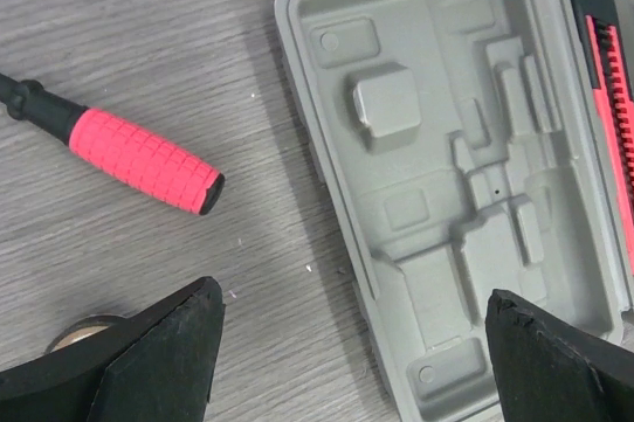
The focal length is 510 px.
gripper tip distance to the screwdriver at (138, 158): 0.099m
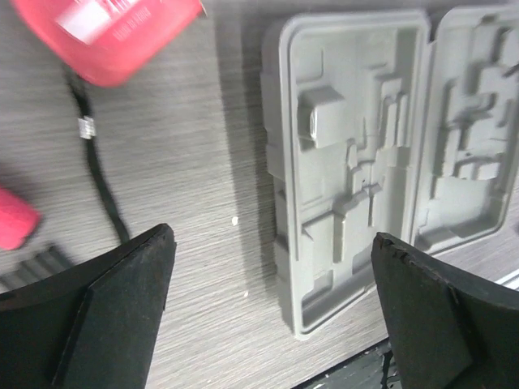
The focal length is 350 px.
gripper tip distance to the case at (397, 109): 0.148m
